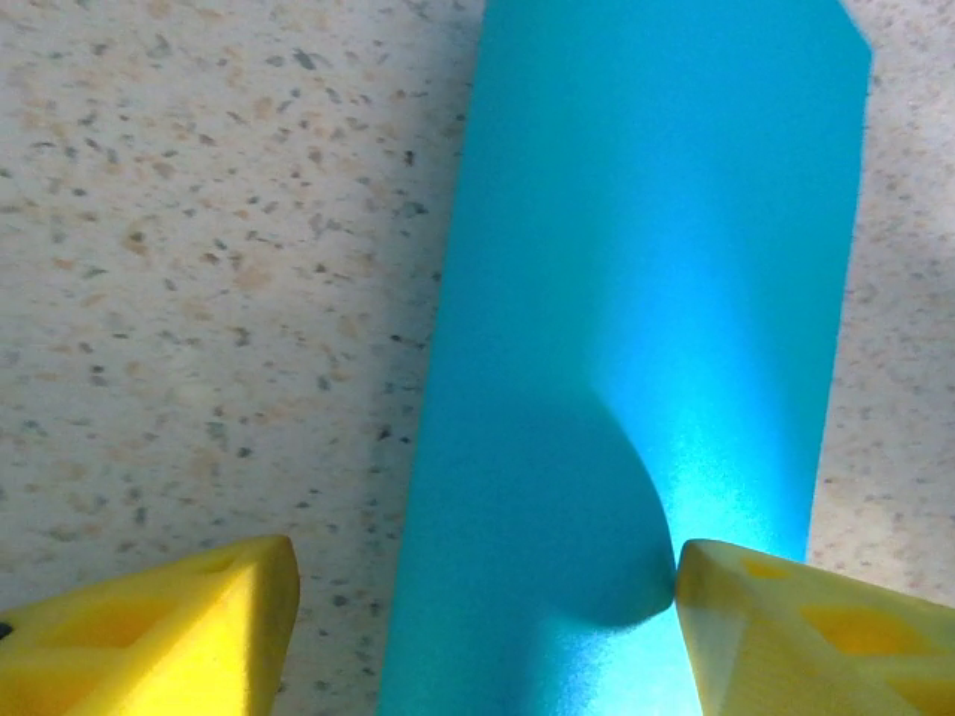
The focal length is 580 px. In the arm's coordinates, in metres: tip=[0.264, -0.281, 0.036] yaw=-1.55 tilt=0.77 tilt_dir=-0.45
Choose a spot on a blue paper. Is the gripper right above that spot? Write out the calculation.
Blue paper: at (552, 528)
Spot straight below the gripper: (482, 569)
Offset right in the picture: about 0.010 m
Offset up in the picture: about 0.007 m
Picture right, in the arm's axes = (cos(yaw), sin(yaw)) = (cos(-1.55), sin(-1.55)) = (0.021, -1.000)
Picture up, in the arm's axes = (-sin(yaw), cos(yaw)) = (1.000, 0.021)
Move = offset right * picture right + offset up * picture up = 0.010 * (0.021, -1.000) + 0.007 * (1.000, 0.021) = (0.007, -0.010) m
Target = tip + move = (0.264, -0.281) + (0.007, -0.010) = (0.271, -0.291) m
Distance to move = sqrt(0.007^2 + (-0.010)^2) = 0.012 m
Lined up (within 0.02 m)? 0.012 < 0.02, so yes
